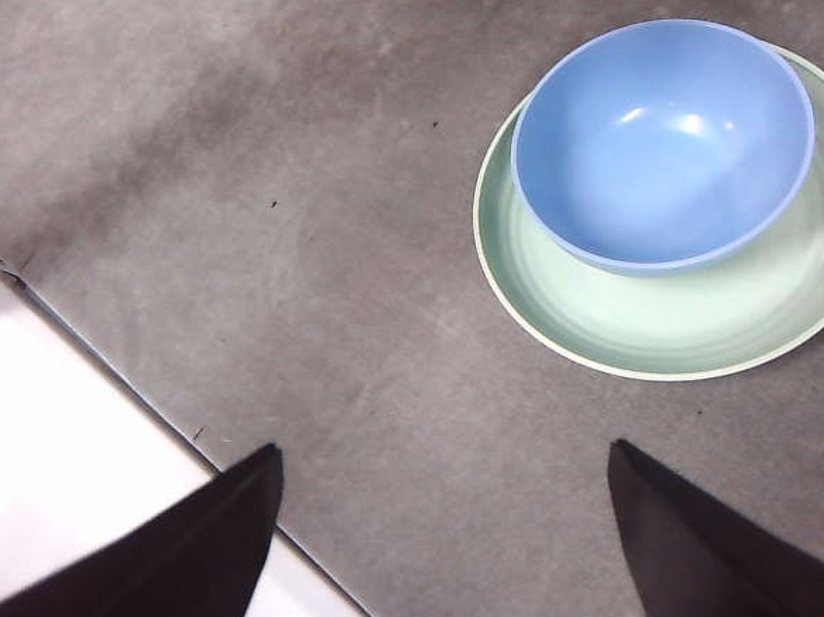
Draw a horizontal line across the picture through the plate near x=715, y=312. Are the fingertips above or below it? Below
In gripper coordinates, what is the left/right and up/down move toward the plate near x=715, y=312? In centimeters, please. Right by 13.7 centimeters and down by 4.6 centimeters
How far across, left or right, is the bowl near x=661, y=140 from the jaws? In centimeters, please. Right by 12.5 centimeters
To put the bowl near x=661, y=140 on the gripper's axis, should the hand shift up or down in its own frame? Up
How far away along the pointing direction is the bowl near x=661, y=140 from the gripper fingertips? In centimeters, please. ~27.2 centimeters
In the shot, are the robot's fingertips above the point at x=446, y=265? No
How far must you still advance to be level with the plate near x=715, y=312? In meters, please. ~0.198 meters
